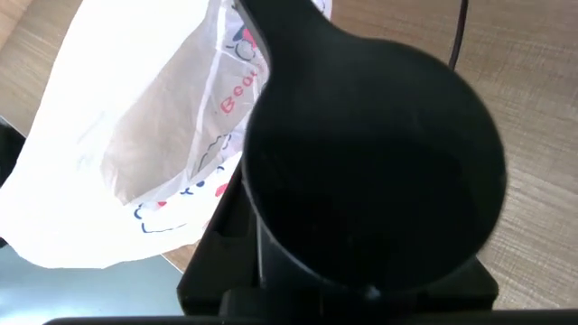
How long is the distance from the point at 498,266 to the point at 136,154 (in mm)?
326

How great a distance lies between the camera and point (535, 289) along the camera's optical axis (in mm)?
183

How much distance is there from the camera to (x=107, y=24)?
22.9 cm

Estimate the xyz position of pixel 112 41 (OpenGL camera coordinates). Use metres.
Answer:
(-0.144, 0.097, -0.237)

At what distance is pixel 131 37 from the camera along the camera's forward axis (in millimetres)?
250

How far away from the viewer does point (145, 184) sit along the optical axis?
303mm

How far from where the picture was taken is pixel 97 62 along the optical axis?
237mm

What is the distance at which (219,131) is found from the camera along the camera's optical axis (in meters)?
0.294

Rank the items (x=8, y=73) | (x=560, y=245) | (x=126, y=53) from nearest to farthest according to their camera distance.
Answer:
1. (x=560, y=245)
2. (x=126, y=53)
3. (x=8, y=73)

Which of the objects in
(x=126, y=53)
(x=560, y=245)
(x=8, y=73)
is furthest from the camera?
(x=8, y=73)

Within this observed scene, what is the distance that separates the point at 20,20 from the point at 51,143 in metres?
0.416

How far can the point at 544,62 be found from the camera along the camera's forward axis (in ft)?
0.652

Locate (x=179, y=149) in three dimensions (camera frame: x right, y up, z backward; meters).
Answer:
(-0.113, 0.012, -0.303)

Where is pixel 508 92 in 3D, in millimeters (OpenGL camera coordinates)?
(152, 48, -203)

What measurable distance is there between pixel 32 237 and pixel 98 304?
48.47 inches

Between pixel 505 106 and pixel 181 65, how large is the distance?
294 millimetres

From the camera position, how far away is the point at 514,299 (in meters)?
0.186

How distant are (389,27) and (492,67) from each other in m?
0.084

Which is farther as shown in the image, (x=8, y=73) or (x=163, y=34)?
(x=8, y=73)

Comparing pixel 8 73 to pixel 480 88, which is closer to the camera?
pixel 480 88

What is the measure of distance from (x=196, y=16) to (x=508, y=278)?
338 mm

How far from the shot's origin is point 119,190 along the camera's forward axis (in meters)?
0.302

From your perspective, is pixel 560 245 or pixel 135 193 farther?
pixel 135 193
